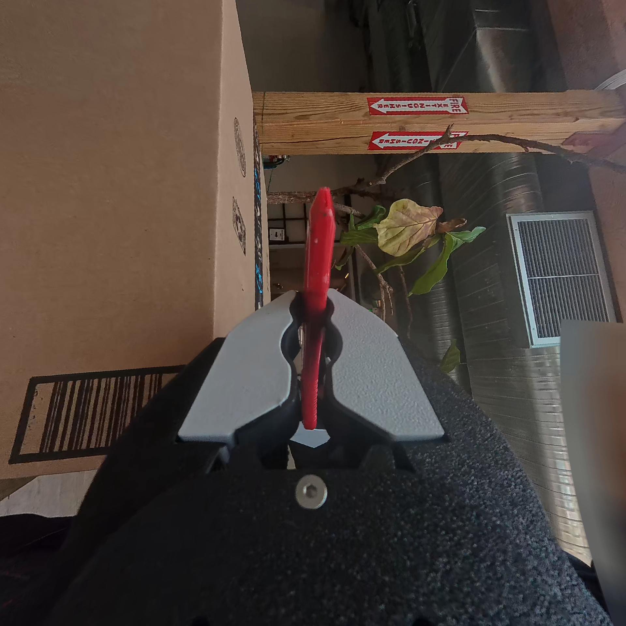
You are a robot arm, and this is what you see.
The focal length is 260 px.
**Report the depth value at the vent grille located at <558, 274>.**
approximately 1.307 m

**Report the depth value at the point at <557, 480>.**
approximately 1.388 m

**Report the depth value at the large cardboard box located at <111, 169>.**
approximately 0.173 m

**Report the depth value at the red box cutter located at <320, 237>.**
approximately 0.101 m

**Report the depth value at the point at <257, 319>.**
approximately 0.105 m

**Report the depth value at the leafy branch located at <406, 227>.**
approximately 0.956 m

